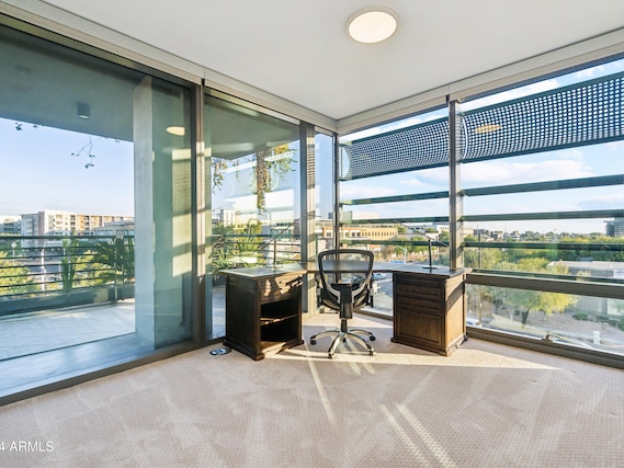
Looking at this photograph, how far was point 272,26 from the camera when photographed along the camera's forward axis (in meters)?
2.57

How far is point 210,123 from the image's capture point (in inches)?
137

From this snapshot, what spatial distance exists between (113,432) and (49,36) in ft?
9.11

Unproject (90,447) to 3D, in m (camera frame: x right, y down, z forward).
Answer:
(-1.20, 1.16, 1.84)

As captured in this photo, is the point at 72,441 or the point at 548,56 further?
the point at 548,56

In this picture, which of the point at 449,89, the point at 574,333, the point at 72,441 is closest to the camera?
the point at 72,441

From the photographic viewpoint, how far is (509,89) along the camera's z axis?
3.23 meters

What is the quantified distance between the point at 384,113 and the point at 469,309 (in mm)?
2586

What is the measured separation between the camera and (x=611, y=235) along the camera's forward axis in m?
2.71

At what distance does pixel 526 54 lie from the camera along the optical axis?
114 inches

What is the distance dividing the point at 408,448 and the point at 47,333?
9.04ft

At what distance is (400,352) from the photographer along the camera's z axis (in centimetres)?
314

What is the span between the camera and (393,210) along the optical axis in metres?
4.32

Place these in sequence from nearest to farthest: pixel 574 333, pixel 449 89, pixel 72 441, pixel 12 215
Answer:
pixel 72 441, pixel 12 215, pixel 574 333, pixel 449 89

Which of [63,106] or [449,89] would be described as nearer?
[63,106]

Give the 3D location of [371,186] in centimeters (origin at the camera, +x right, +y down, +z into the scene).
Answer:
(83, -66, 455)

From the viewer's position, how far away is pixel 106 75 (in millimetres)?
2843

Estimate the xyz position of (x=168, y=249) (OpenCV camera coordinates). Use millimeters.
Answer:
(-1374, 148, 3215)

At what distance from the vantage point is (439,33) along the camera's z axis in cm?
260

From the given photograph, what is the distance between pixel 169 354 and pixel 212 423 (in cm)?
129

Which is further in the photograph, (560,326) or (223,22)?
(560,326)

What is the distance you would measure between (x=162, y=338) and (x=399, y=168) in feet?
10.9

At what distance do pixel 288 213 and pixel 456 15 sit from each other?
265 centimetres
